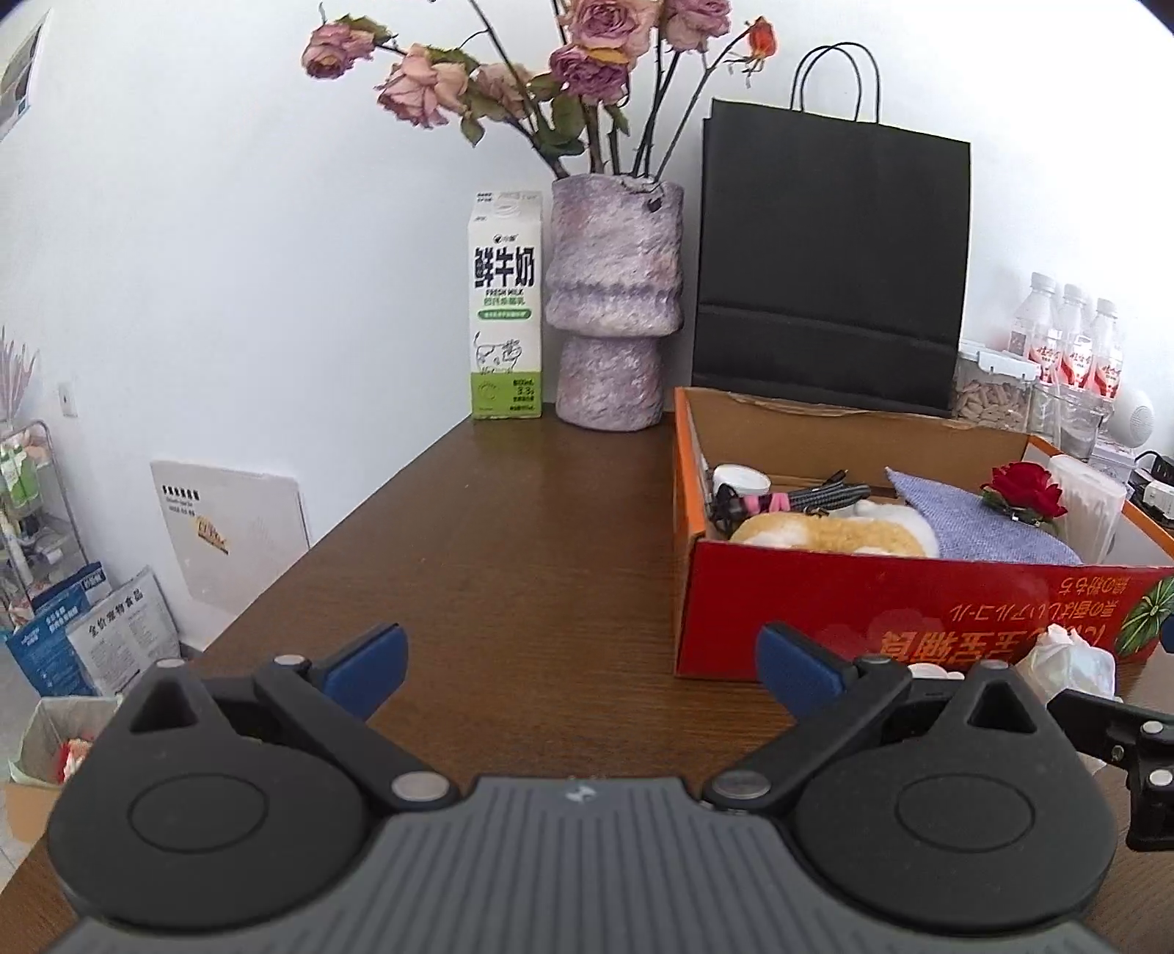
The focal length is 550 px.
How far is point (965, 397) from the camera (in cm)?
43.5
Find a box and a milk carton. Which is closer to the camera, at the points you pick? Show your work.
Box: pixel (952, 614), depth ~ 19.1 cm
Milk carton: pixel (507, 220), depth ~ 48.1 cm
Comparison: 19.1 < 48.1
Answer: box
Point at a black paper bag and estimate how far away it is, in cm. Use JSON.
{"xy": [833, 227], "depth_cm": 41.1}
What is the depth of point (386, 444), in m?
0.718
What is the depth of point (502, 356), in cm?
53.1
